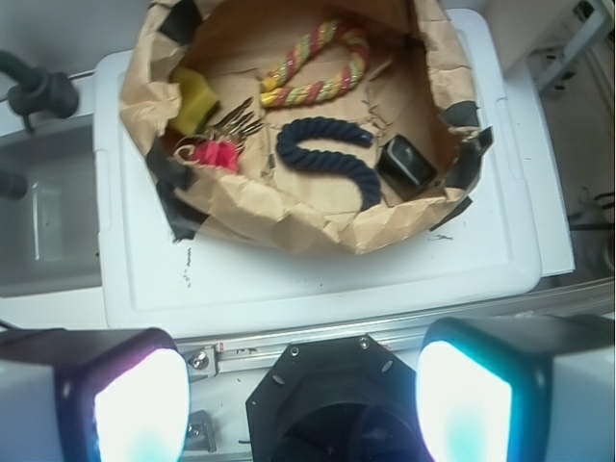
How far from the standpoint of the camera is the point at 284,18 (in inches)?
11.72

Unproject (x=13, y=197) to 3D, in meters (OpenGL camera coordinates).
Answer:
(-0.297, 0.040, -0.314)

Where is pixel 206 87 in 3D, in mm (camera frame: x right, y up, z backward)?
(-80, 138, -290)

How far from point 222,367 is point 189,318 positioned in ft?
0.181

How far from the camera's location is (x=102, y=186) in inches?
12.17

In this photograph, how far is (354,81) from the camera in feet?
0.983

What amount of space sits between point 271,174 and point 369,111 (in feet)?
0.370

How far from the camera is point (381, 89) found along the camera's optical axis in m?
0.305

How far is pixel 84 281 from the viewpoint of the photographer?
304 millimetres

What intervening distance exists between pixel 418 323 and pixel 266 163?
0.208 m

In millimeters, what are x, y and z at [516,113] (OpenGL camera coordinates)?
(226, 124, -303)

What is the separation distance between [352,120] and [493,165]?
0.472 ft

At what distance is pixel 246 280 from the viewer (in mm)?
297

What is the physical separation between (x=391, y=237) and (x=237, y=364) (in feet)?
0.610

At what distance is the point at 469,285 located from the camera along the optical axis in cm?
29.0

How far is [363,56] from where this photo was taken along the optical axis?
29.5cm

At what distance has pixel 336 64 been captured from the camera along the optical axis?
12.30 inches

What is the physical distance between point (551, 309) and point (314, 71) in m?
0.330
